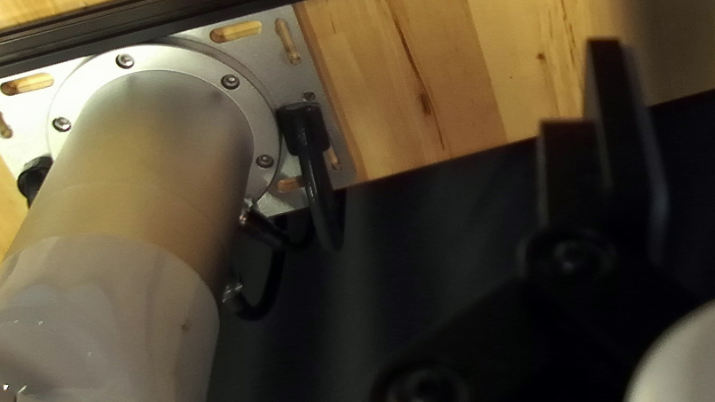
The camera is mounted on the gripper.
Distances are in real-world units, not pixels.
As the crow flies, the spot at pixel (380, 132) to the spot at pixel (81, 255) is 214 mm.
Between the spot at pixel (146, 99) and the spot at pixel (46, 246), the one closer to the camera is the spot at pixel (46, 246).
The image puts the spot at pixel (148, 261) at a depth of 405 mm.
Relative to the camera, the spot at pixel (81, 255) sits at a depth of 405 mm.
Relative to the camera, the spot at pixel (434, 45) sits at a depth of 534 mm.
